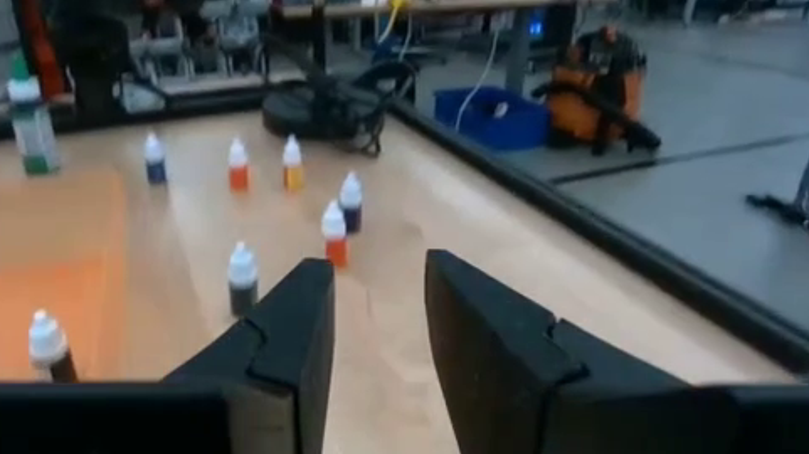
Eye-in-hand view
Operator: If I wanted my jaws lined up with the tiny white-topped bottle @ (244, 264), how far would I slide sideways?
Robot: Left: 6.2 centimetres.
Operator: Moving forward 46 centimetres along where it's aimed, does the hand stay short of the tiny white-topped bottle @ (244, 264)? Return a boolean.
Robot: False
